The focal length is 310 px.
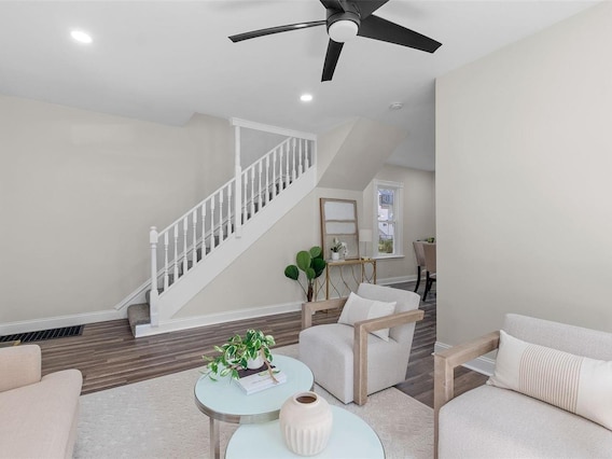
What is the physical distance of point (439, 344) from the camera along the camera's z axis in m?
3.11

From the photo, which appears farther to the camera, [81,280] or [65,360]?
[81,280]

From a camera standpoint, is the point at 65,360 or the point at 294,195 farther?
the point at 294,195

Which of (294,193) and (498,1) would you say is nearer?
(498,1)

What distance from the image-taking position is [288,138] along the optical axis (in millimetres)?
4985

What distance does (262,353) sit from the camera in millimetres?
1793

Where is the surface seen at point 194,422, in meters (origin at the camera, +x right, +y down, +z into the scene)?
(-0.73, 1.27, 2.06)

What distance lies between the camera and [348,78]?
124 inches

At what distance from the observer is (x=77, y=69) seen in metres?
3.01

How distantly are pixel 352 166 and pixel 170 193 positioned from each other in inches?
112

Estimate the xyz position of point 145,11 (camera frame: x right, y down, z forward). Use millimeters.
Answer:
(-1106, -1512, 2183)

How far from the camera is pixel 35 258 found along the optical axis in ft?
12.8

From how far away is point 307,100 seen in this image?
372cm

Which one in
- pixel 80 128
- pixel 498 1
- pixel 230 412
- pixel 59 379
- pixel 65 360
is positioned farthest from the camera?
pixel 80 128

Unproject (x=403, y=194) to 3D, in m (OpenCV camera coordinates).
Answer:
(2.34, -0.84, 7.45)

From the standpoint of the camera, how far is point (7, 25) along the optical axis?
2375mm

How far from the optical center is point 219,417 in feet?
4.77

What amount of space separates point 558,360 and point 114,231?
16.0 feet

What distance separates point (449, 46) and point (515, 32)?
18.3 inches

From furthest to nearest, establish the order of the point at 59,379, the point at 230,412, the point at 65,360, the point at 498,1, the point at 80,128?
the point at 80,128 > the point at 65,360 > the point at 498,1 > the point at 59,379 > the point at 230,412

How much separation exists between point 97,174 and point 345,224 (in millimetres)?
3750

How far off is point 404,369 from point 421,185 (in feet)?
20.2

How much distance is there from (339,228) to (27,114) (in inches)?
175
